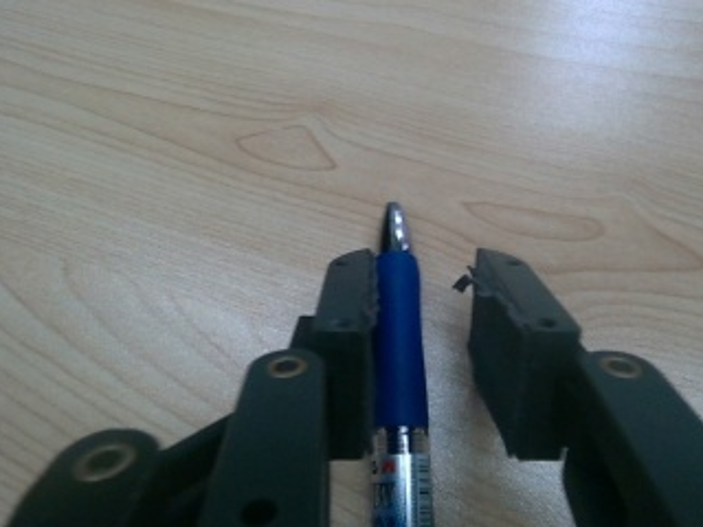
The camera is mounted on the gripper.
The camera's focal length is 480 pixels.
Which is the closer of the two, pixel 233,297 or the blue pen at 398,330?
The blue pen at 398,330
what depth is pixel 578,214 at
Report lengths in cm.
Approximately 12 cm
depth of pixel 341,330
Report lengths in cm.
Approximately 7 cm
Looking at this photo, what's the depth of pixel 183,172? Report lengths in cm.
Approximately 14 cm
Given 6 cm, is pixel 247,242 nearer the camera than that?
No
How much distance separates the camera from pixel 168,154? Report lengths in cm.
Approximately 14 cm
